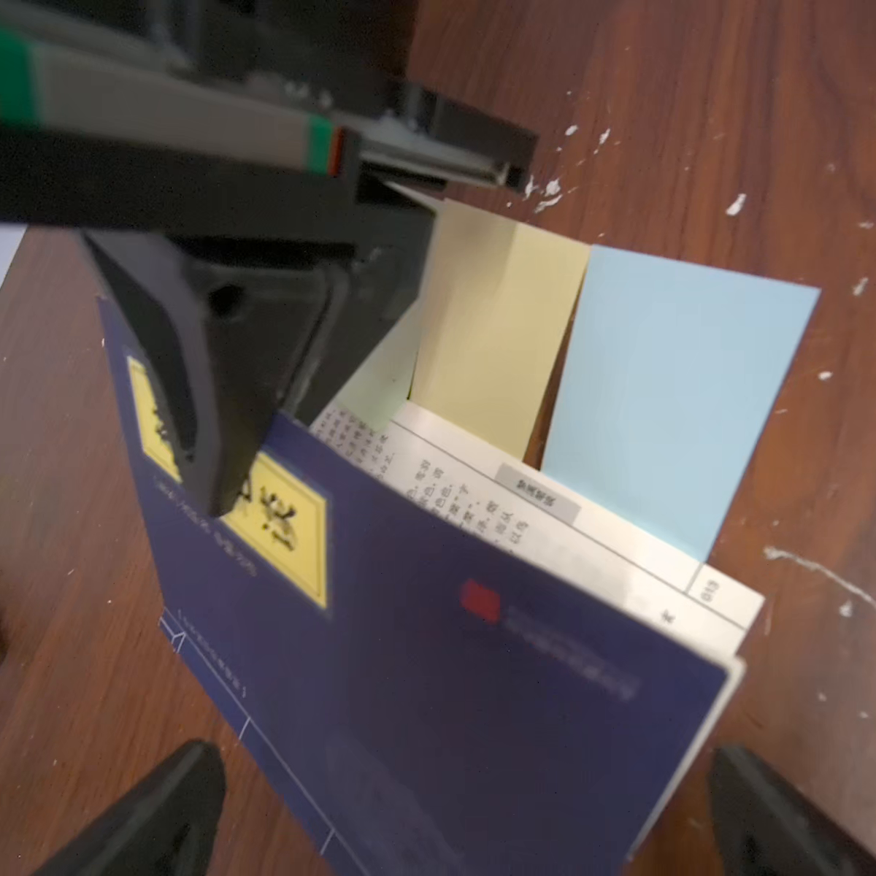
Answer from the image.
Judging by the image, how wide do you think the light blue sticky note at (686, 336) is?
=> 6.2 cm.
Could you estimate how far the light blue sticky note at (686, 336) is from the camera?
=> 15.0 cm.
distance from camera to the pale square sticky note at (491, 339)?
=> 17.0 cm.
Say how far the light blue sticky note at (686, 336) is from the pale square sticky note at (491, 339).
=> 6.2 cm.
